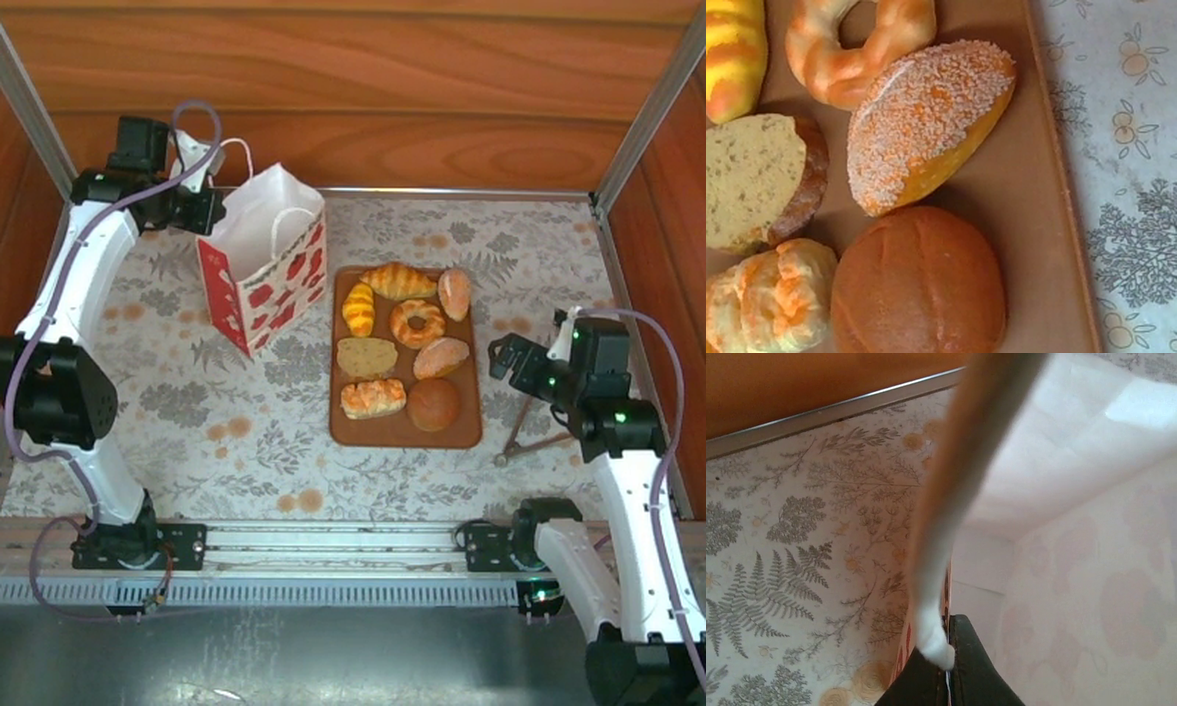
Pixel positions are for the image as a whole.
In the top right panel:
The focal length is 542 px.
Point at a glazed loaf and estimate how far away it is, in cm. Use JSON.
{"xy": [762, 310], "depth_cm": 28.4}
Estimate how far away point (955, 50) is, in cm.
27.8
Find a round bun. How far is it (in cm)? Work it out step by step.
Position in the image: (918, 300)
Edges: (832, 306), (1007, 306)
Size in the image = 1007 - 832 = 175 px
True size ≈ 8.6 cm
Depth = focal length * true size / size in the image = 542 * 8.6 / 175 = 26.6 cm
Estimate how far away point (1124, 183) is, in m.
0.265
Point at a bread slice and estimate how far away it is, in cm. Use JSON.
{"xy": [746, 180], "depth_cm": 33.9}
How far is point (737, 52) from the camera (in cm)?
36.2
